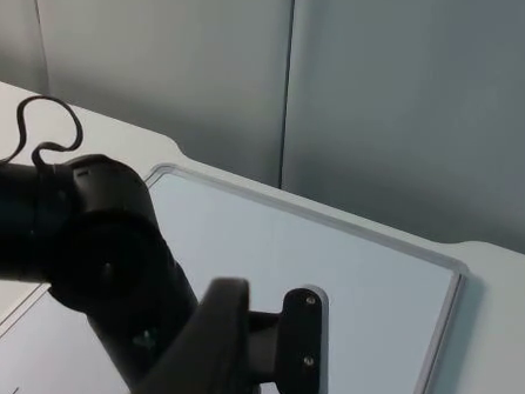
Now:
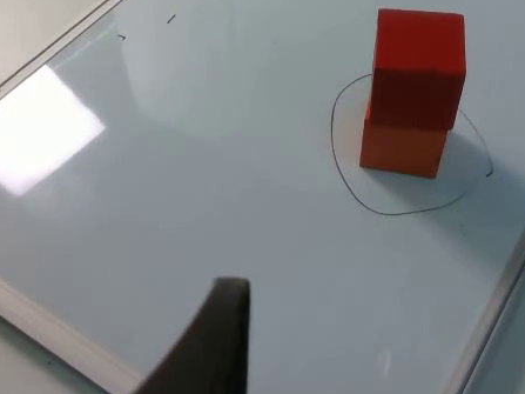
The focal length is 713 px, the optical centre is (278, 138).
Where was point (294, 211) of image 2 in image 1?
out of view
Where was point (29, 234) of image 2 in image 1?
out of view
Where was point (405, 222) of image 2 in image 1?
out of view
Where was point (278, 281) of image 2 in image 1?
out of view
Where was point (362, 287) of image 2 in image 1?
out of view
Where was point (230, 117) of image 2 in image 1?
out of view
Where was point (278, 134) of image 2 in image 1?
out of view
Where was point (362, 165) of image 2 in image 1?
out of view
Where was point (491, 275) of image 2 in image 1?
out of view
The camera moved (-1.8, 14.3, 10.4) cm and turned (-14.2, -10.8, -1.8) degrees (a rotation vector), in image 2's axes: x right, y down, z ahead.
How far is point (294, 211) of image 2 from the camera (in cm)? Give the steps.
Same point in image 1: out of view, so can't triangulate
Estimated depth ≈ 45.5 cm
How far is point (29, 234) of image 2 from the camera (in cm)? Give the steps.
Same point in image 1: out of view, so can't triangulate
Estimated depth ≈ 45.4 cm
